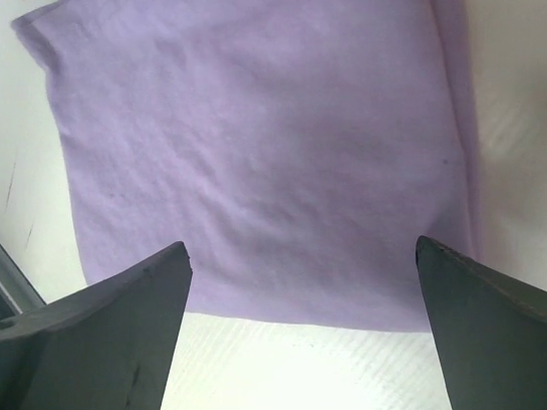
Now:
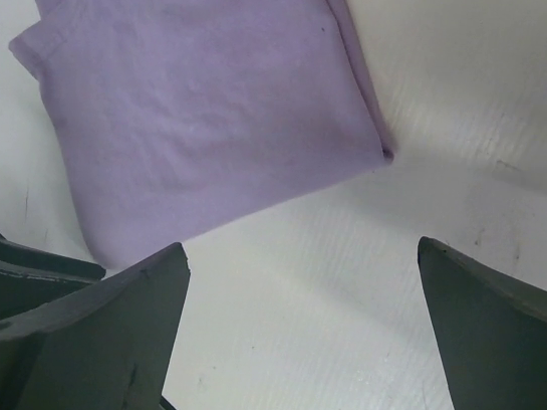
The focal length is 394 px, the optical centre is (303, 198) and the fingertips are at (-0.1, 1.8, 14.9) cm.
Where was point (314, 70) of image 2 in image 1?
[420, 205]
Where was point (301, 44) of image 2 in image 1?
[411, 168]
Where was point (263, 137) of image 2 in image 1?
[337, 259]
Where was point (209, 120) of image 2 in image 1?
[269, 210]
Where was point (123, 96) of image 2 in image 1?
[156, 131]
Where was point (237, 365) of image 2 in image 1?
out of view
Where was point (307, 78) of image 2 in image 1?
[409, 211]
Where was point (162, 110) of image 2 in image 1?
[206, 170]
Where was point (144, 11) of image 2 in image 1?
[202, 45]
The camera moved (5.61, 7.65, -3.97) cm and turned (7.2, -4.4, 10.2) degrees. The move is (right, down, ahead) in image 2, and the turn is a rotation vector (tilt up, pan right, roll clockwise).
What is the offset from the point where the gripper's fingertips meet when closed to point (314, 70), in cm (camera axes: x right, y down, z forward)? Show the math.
Match in image 1: (420, 205)
Lens distortion: small
Without the rotation = (420, 205) rotated by (-7.2, 4.4, -10.2) degrees = (458, 231)
Parallax in y = 231 - 70 = 161 px
Pixels from centre = 231 - 198 = 33 px
Depth = (focal length · move down - pixels from centre · move ahead) / parallax = (394 · 7.65 - 33 · (-3.97)) / 161 = (3014.1 - (-131.01)) / 161 = 3145.11 / 161 = 19.5 cm
Right of the camera = (x - centre x) · depth / focal length = (314 - 303) · 19.5 / 394 = 0.5 cm
Down from the camera = (y - centre y) · depth / focal length = (70 - 198) · 19.5 / 394 = -6.3 cm
From the fingertips = (right, down, depth) - fingertips = (0.5, -6.3, 19.5) - (-0.1, 1.8, 14.9) = (0.6, -8.1, 4.6) cm
Between the fingers? no
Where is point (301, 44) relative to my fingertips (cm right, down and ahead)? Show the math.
Match in image 1: (411, 168)
Lens distortion: small
Without the rotation = (411, 168) rotated by (-7.2, 4.4, -10.2) degrees = (441, 195)
Parallax in y = 195 - 44 = 151 px
Pixels from centre = 195 - 198 = -3 px
Depth = (focal length · move down - pixels from centre · move ahead) / parallax = (394 · 7.65 - (-3) · (-3.97)) / 151 = (3014.1 - 11.91) / 151 = 3002.19 / 151 = 19.9 cm
Right of the camera = (x - centre x) · depth / focal length = (301 - 303) · 19.9 / 394 = -0.1 cm
Down from the camera = (y - centre y) · depth / focal length = (44 - 198) · 19.9 / 394 = -7.8 cm
From the fingertips = (right, down, depth) - fingertips = (-0.1, -7.8, 19.9) - (-0.1, 1.8, 14.9) = (0.0, -9.6, 5.0) cm
Between the fingers? no
